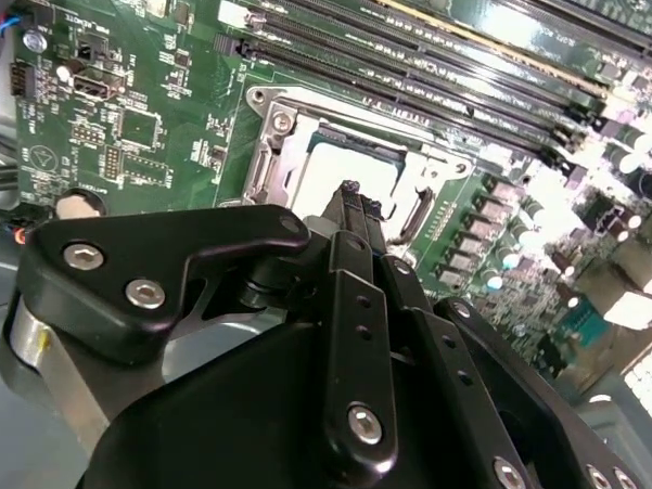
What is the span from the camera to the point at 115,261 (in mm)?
73

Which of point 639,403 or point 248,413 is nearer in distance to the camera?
point 248,413

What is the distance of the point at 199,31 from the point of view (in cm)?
16.3

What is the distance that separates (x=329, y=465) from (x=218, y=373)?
2.2 cm

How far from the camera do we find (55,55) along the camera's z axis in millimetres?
167

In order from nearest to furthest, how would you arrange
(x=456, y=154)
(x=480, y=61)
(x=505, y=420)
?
1. (x=505, y=420)
2. (x=480, y=61)
3. (x=456, y=154)

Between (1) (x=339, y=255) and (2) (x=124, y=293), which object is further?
(1) (x=339, y=255)

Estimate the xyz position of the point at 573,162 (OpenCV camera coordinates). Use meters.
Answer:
(0.102, -0.034, 0.177)

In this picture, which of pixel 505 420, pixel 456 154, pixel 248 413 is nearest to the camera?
pixel 248 413

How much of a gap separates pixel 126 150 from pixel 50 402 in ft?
0.45

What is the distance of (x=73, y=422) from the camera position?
2.67 inches

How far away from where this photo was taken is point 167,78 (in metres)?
0.17

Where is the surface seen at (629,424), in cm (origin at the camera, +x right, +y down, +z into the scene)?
(14.4, 8.5, 20.5)

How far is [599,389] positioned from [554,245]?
8.1 centimetres

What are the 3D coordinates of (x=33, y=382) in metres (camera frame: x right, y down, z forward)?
(-0.054, 0.025, 0.077)

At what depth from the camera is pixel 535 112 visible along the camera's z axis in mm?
178

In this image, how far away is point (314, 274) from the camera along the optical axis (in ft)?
0.37

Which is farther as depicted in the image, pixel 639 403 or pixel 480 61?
pixel 639 403

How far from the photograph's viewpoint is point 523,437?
0.09 metres

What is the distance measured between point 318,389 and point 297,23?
5.44 inches

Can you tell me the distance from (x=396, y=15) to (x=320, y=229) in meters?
0.09

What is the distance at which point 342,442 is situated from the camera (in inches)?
2.31
